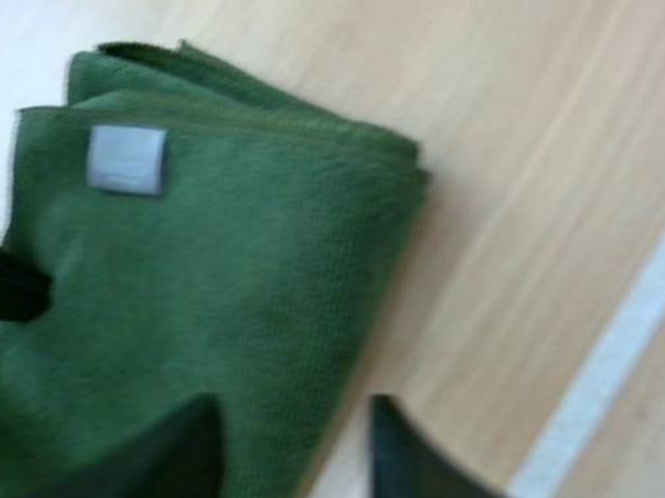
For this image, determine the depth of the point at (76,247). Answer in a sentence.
The distance between the lens and the point at (76,247) is 218 millimetres.
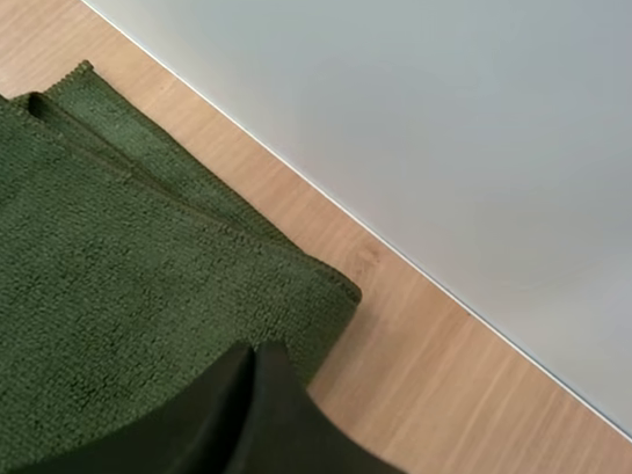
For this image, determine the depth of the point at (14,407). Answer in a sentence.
The distance between the lens and the point at (14,407) is 148 millimetres.
